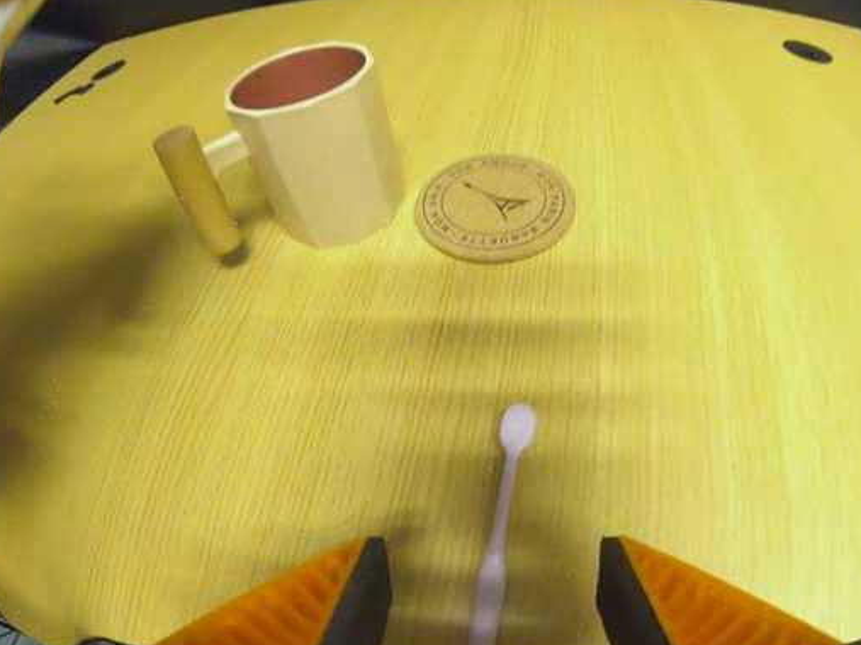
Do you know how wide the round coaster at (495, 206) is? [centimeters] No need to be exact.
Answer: 9 centimeters
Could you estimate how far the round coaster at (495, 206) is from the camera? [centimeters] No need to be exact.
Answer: 30 centimeters
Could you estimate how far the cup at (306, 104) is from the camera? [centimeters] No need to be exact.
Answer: 22 centimeters
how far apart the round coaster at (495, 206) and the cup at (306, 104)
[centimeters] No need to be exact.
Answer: 13 centimeters
